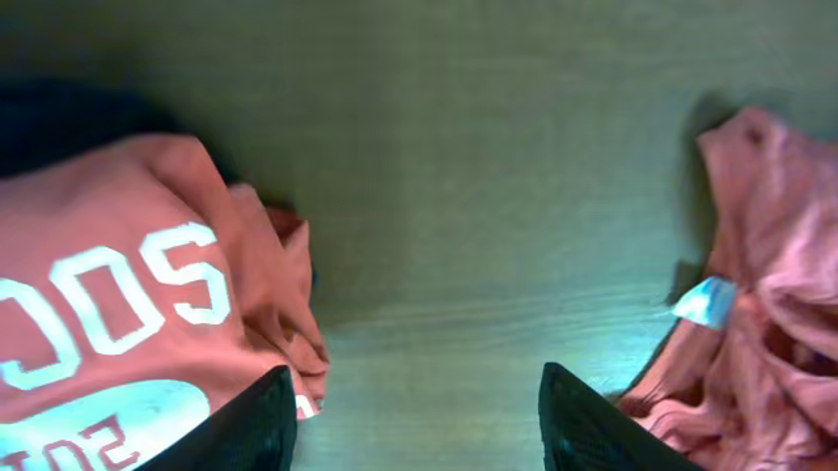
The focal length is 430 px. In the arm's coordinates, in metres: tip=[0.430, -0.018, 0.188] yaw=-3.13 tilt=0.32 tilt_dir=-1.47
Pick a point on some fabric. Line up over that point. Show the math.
Fabric: at (735, 394)
Where the gripper would land: (429, 245)
Error right in the image ≈ 0.216 m
Error up in the image ≈ -0.103 m
Image right, in the arm's axes = (cos(yaw), sin(yaw)) = (cos(-3.13), sin(-3.13)) = (-1.000, -0.012)
Image up, in the arm's axes = (-sin(yaw), cos(yaw)) = (0.012, -1.000)
Move = error right × image right + error up × image up = 0.216 × (-1.000, -0.012) + (-0.103) × (0.012, -1.000) = (-0.217, 0.100) m
Target = tip + move = (0.430, -0.018) + (-0.217, 0.100) = (0.213, 0.082) m
Distance to move = √((-0.217)² + 0.100²) = 0.239 m
Lined up to begin with (within 0.02 m)? 0.239 ≥ 0.02, so no
